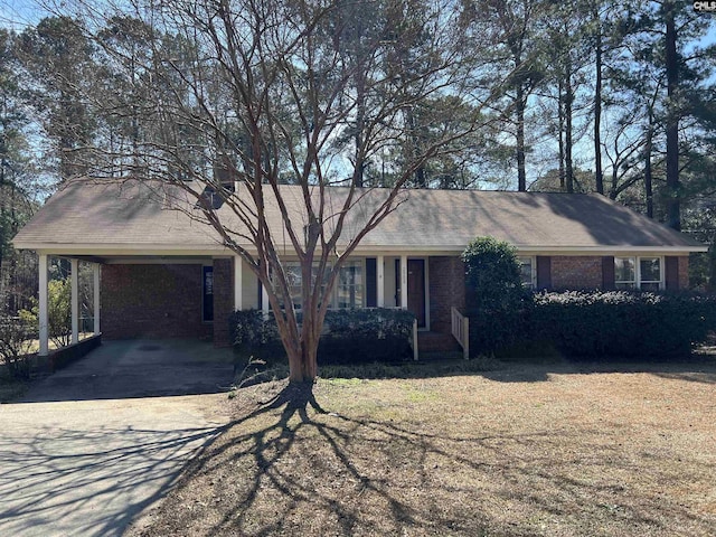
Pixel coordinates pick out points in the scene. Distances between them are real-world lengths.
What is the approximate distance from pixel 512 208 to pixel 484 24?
915 centimetres

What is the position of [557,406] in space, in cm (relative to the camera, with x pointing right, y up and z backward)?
(266, -184, -746)

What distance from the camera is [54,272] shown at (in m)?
29.3

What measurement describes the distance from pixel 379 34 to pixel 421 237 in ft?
20.2

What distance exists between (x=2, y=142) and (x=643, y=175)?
93.0 ft

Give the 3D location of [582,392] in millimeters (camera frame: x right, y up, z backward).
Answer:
(3446, -1899, -8609)

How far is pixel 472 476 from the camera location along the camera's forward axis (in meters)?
4.77

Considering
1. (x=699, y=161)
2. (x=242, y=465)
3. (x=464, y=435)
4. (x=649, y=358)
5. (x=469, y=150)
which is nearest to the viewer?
(x=242, y=465)

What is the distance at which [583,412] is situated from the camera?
7113mm

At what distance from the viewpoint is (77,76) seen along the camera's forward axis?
8.09 m

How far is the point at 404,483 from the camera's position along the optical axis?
4594 mm

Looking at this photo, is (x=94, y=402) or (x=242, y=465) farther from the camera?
(x=94, y=402)

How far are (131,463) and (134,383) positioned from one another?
5449mm

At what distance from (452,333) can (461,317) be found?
2.92ft

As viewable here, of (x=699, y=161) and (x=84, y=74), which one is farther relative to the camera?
(x=699, y=161)

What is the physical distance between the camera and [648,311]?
1227 centimetres

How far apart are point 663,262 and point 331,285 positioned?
11249 millimetres

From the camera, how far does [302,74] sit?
8648mm

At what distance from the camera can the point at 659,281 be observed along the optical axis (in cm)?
1541

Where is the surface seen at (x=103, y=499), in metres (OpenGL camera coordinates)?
(-2.01, -1.83, -4.43)

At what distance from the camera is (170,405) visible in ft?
27.0

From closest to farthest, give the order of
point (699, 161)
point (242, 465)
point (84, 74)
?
1. point (242, 465)
2. point (84, 74)
3. point (699, 161)

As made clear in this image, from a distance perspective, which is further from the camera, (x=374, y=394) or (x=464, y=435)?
(x=374, y=394)
